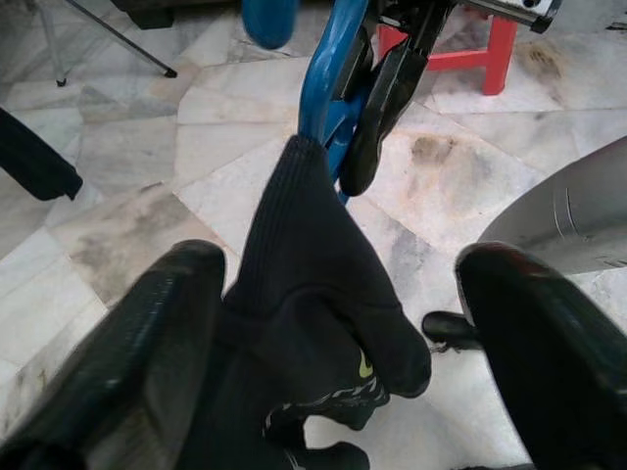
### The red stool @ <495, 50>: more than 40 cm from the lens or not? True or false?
true

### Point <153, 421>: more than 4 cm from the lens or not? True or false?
true

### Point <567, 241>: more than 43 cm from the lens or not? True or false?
false

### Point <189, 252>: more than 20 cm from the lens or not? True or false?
false

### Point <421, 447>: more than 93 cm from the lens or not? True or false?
false

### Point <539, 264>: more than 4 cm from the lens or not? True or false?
true

